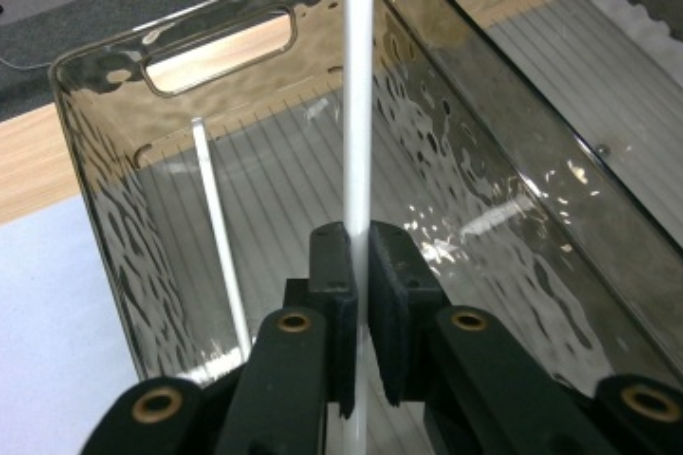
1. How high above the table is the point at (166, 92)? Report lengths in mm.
45 mm
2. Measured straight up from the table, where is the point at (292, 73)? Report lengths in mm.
21 mm
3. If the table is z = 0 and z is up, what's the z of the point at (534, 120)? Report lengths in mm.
69 mm
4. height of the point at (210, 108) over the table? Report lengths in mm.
20 mm
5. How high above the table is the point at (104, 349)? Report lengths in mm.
15 mm
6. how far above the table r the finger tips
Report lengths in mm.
113 mm
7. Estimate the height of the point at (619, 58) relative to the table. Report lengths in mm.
0 mm
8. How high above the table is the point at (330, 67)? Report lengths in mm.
15 mm
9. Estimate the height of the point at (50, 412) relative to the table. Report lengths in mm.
16 mm
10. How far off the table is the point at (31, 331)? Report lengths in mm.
16 mm
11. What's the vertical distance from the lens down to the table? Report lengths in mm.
222 mm
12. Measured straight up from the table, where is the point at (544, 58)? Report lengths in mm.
0 mm
